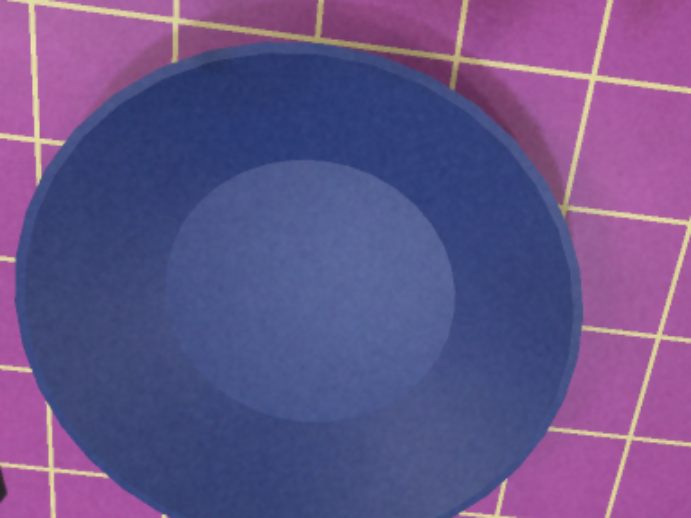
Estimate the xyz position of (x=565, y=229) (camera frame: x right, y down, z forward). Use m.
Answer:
(0.064, -0.009, 0.174)

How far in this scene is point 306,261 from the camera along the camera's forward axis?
20.8 cm

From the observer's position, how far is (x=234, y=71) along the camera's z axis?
168 mm

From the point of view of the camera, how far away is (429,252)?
20.3 centimetres

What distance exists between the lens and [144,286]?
8.43 inches

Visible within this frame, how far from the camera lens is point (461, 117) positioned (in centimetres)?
16.6

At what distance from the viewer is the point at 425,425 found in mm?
223

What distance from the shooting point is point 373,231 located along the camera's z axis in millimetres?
202

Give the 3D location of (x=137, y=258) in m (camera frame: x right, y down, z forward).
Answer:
(-0.066, -0.001, 0.209)

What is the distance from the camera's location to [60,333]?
0.208m
